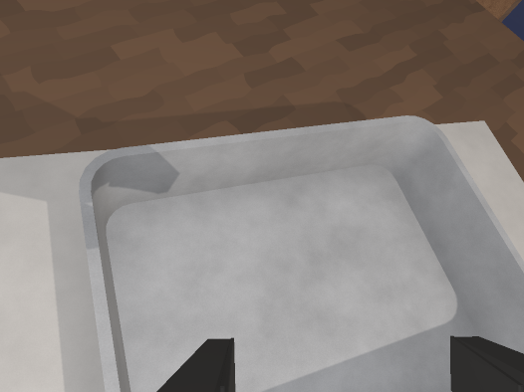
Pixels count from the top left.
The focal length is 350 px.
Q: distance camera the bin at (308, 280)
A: 31.2 centimetres
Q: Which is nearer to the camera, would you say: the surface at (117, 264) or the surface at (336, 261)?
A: The surface at (117, 264)
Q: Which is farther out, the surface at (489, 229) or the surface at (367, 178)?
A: The surface at (367, 178)
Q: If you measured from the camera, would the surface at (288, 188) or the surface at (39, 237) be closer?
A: The surface at (39, 237)
